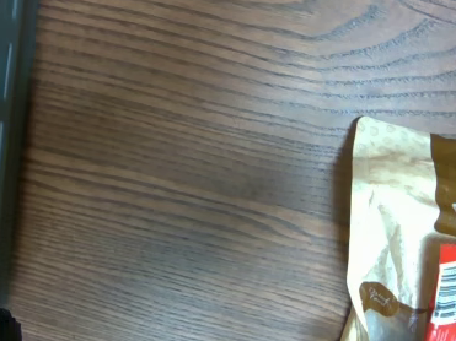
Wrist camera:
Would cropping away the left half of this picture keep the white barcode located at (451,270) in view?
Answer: yes
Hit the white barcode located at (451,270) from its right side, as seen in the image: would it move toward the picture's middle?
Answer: yes
